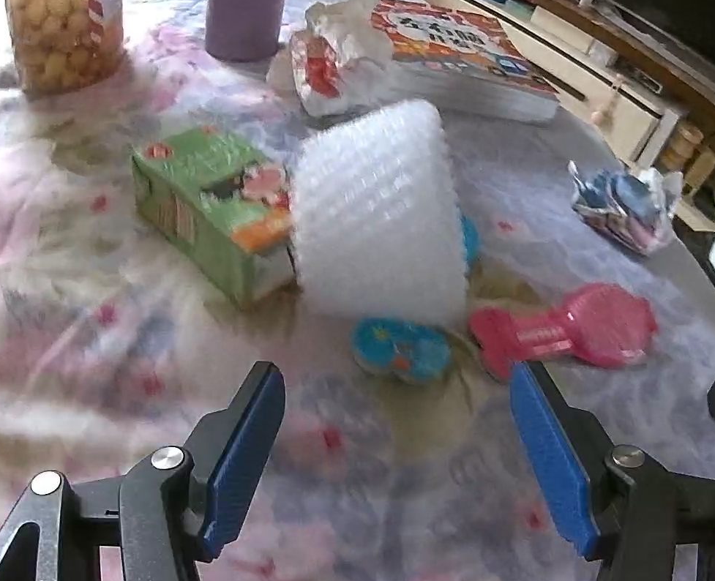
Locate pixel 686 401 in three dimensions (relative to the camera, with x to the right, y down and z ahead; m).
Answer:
(0.171, 0.063, 0.190)

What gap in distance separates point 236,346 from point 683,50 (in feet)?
5.109

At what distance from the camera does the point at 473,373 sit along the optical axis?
0.185 m

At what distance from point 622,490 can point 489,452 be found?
0.333 feet

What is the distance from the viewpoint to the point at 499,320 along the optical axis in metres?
0.199

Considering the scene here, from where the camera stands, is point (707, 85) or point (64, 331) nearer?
point (64, 331)

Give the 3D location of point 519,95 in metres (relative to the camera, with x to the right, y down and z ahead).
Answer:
(0.128, -0.154, 0.322)

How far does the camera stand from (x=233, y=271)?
6.71 inches

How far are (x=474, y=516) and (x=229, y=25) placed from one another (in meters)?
0.350

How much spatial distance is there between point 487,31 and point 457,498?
0.433m

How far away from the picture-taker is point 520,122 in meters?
0.336

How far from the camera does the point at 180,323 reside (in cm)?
17.4

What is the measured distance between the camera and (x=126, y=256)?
188mm

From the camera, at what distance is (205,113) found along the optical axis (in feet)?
0.871

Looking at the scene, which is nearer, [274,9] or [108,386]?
[108,386]

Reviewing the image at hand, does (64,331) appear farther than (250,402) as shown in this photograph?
Yes

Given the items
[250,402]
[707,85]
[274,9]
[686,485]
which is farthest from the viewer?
[707,85]

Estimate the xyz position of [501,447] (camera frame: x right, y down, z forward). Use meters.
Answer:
(0.056, 0.063, 0.166)

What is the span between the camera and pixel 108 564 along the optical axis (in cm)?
11.5

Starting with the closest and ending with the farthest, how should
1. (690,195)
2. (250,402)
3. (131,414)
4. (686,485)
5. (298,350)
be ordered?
1. (686,485)
2. (250,402)
3. (131,414)
4. (298,350)
5. (690,195)

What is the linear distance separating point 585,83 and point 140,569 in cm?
148.6

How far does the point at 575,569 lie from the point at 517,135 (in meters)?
0.296

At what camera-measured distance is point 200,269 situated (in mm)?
191
